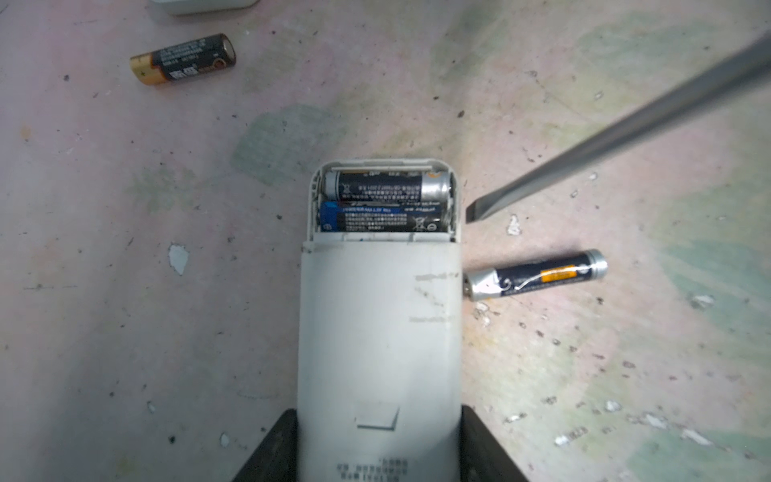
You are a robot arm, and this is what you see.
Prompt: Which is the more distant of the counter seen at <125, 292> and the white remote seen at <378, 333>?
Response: the counter

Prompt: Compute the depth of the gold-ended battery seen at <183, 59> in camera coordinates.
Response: around 11.4 centimeters

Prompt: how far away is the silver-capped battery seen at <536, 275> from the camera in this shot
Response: around 8.9 centimeters

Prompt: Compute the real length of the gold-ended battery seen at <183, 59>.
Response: around 4.5 centimeters

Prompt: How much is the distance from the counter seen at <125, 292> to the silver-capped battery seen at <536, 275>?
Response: around 16.9 centimeters

